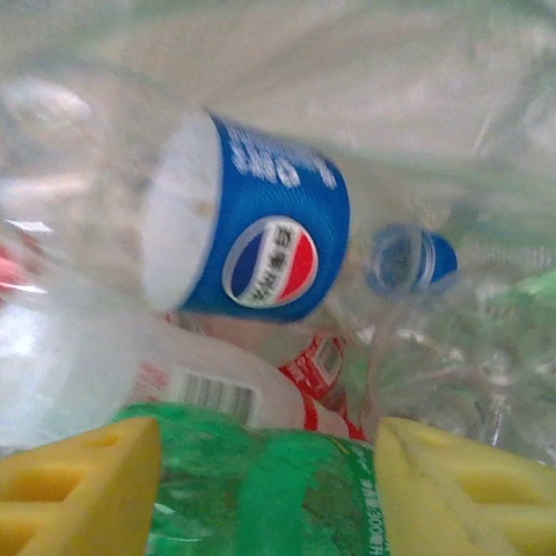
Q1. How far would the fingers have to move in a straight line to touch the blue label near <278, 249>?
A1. ~0.046 m

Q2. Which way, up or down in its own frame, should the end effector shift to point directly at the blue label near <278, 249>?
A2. up

